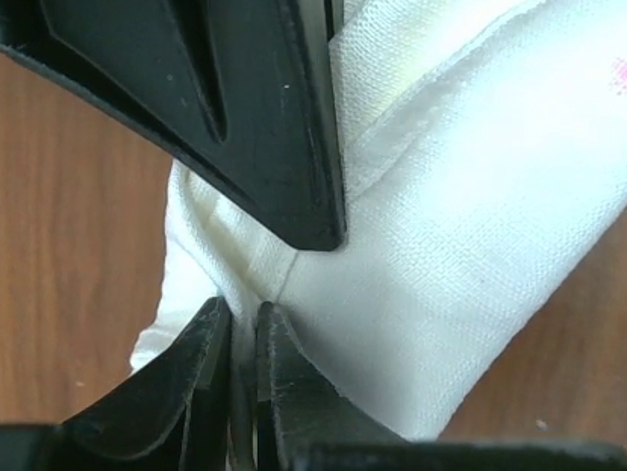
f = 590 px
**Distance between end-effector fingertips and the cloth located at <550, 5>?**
96 millimetres

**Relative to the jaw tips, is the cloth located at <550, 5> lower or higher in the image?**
higher

